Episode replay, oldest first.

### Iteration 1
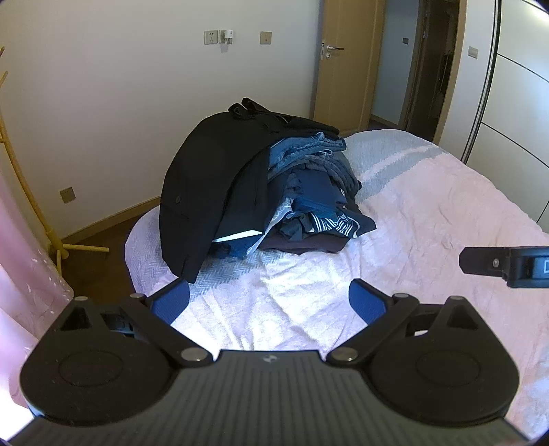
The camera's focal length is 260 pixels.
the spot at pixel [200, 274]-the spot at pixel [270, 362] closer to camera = the spot at pixel [270, 362]

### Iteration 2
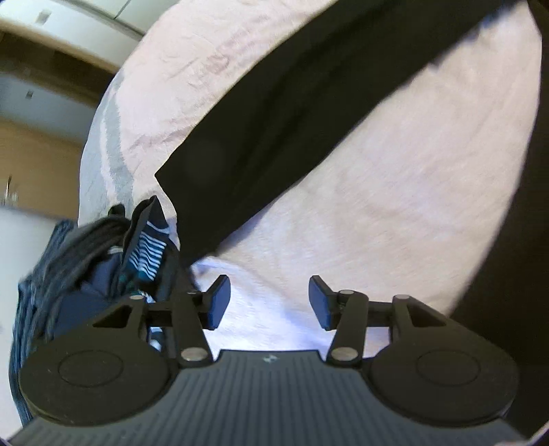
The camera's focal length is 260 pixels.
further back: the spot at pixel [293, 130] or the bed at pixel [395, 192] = the spot at pixel [293, 130]

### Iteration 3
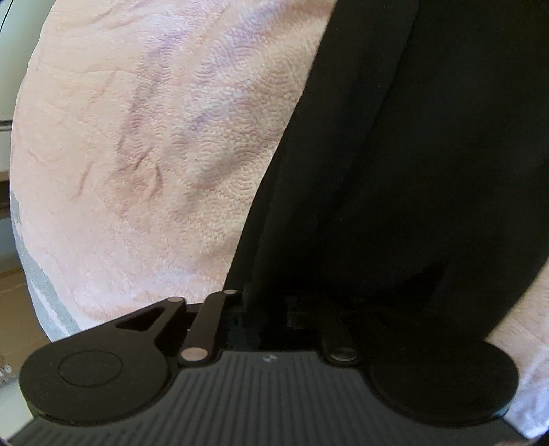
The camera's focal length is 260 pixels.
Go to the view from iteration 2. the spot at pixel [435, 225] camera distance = 17.8 cm
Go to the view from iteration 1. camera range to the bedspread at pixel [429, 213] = 75.1 cm
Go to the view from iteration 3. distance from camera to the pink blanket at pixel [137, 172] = 19.1 cm
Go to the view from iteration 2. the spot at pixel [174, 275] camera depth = 33.4 cm
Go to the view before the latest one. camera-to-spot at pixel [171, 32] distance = 55.9 cm
